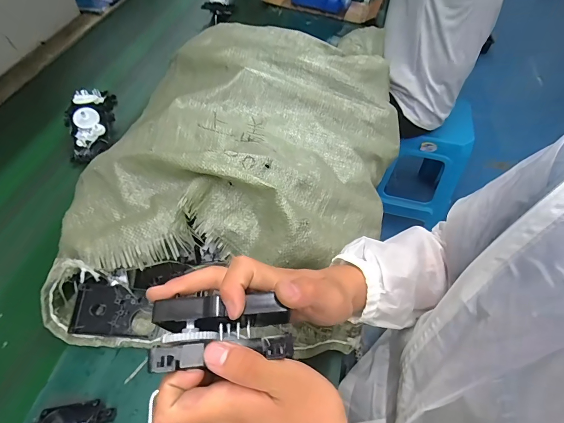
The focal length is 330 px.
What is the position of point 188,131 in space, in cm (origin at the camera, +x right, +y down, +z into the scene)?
(-13.2, -11.3, 48.5)

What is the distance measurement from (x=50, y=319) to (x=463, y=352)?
0.449m

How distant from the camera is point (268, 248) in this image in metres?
0.406

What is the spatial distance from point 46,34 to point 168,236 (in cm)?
67.5

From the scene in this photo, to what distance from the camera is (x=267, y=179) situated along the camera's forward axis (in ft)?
1.447

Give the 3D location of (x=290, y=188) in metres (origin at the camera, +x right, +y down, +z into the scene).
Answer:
(0.012, -0.030, 0.446)

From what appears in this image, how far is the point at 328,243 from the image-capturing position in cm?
40.6

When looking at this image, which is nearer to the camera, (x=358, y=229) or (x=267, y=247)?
(x=267, y=247)

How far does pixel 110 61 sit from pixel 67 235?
0.579 m

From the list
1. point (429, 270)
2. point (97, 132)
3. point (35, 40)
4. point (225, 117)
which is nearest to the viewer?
point (429, 270)

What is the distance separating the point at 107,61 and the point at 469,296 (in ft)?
3.017

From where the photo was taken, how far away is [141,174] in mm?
437

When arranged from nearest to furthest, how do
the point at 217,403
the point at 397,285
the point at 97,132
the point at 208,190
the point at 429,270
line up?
the point at 217,403 → the point at 397,285 → the point at 429,270 → the point at 208,190 → the point at 97,132

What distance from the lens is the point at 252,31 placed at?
0.675m

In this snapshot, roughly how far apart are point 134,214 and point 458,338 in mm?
396

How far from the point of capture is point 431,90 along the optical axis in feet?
3.158

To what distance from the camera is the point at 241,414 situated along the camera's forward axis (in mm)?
212

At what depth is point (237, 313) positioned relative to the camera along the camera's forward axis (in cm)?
23.4

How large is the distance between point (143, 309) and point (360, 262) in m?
0.283

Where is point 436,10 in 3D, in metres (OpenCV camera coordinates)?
(0.352, -0.456, 0.760)

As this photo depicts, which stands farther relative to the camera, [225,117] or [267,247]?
[225,117]

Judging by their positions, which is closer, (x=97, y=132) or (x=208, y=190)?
(x=208, y=190)

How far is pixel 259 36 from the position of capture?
2.161 feet
